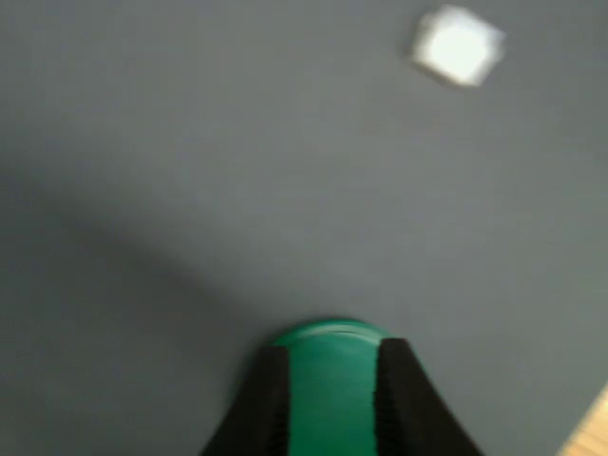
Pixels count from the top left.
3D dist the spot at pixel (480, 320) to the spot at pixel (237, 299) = 0.11 m
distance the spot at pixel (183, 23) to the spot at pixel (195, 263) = 0.10 m
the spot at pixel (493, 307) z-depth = 0.27 m
